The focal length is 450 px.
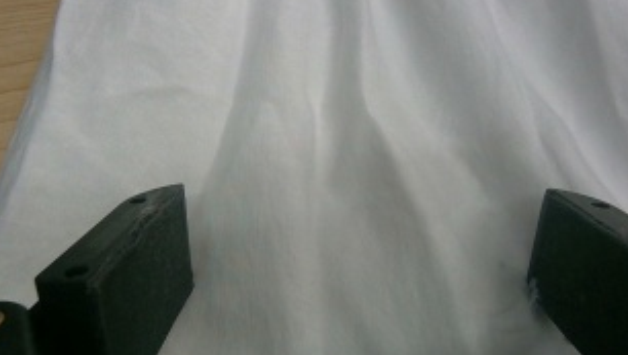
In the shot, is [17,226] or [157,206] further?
[17,226]

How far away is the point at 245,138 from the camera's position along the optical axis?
12.6cm

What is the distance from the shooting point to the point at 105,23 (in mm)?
146

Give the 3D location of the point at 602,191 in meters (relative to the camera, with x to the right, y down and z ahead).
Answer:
(0.069, 0.003, 0.104)

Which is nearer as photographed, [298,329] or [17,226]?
[298,329]

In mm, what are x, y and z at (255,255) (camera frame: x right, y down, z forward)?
(-12, 17, 94)

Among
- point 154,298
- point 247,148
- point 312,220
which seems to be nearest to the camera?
point 154,298

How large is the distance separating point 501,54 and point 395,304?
8.3cm

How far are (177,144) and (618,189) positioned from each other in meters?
0.116

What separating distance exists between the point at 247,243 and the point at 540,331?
0.064 m

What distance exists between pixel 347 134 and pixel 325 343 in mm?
50

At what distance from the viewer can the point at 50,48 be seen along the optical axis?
140 mm

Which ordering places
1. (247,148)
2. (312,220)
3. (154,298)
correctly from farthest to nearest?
(247,148)
(312,220)
(154,298)

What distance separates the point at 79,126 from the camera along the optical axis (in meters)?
0.127

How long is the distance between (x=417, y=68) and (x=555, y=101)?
4.0 centimetres

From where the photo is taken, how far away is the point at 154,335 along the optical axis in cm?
7.8

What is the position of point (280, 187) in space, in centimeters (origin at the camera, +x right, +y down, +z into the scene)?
(-0.7, 0.2, 9.9)

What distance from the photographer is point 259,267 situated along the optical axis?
9.3 cm

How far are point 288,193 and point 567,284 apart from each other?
59 millimetres

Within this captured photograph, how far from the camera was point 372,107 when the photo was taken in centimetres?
11.3

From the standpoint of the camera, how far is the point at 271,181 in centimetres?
10.0

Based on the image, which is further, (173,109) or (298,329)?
(173,109)

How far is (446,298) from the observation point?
90 millimetres
